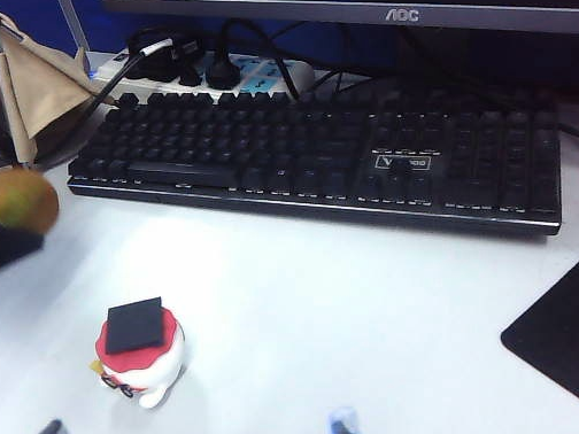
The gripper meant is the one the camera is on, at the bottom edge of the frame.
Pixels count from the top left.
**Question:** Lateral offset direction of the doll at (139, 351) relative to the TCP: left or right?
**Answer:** left

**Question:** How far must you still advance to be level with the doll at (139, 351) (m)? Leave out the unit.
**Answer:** 0.166

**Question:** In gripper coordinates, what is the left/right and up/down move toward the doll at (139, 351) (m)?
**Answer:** left 0.060 and down 0.152

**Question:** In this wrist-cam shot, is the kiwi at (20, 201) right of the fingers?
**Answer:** no

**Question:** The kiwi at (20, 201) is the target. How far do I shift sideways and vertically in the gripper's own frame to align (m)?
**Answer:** left 0.150 and down 0.093

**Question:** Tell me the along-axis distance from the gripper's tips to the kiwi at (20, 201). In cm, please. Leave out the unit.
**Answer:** 24.5

